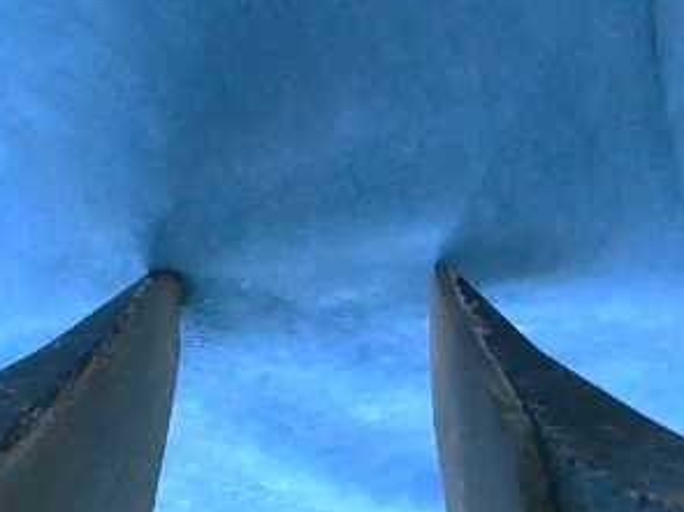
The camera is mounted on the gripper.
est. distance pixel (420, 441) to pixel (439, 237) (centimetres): 6.7
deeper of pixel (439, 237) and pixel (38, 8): pixel (439, 237)
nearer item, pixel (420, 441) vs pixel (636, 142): pixel (636, 142)
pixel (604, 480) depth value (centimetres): 6.9
